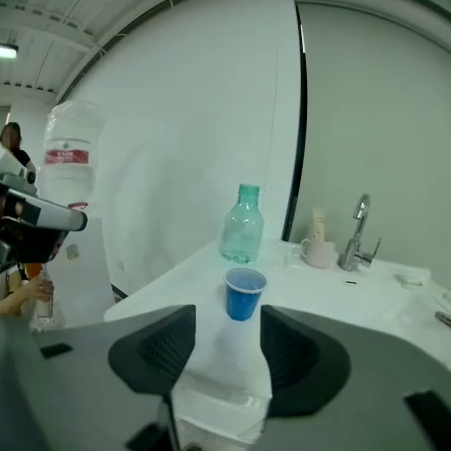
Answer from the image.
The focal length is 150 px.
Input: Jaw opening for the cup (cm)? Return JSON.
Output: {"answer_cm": 5.5}
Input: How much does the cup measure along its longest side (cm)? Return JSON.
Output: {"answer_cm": 9.4}
